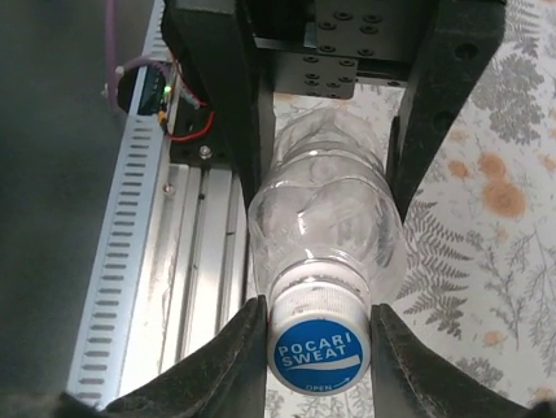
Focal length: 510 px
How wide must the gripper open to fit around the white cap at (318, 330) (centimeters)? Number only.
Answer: 2.3
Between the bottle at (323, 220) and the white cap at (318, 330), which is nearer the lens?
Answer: white cap
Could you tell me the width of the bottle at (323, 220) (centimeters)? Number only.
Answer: 5.4
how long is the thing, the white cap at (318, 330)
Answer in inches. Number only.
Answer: 1.3
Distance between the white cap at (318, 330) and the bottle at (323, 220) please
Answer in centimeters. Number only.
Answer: 4.7
